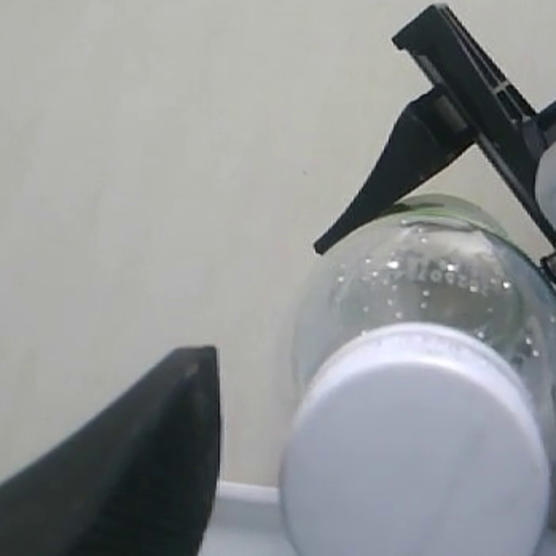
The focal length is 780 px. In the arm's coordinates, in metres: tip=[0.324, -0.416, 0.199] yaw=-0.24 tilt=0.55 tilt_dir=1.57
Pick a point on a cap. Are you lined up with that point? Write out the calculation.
Cap: pixel (413, 475)
Where the gripper would land: (401, 408)
Gap right in the picture ≈ 0.002 m
Gap up in the picture ≈ -0.010 m
Picture right, in the arm's axes = (cos(yaw), sin(yaw)) = (cos(-0.24), sin(-0.24)) = (0.971, -0.238)
Picture up, in the arm's axes = (-sin(yaw), cos(yaw)) = (0.238, 0.971)
Move = gap right × picture right + gap up × picture up = 0.002 × (0.971, -0.238) + (-0.010) × (0.238, 0.971) = (0.000, -0.010) m
Target = tip + move = (0.324, -0.416) + (0.000, -0.010) = (0.324, -0.426) m
Length of the move = √(0.000² + (-0.010)²) = 0.010 m
Lined up (within 0.02 m)? 0.010 < 0.02, so yes
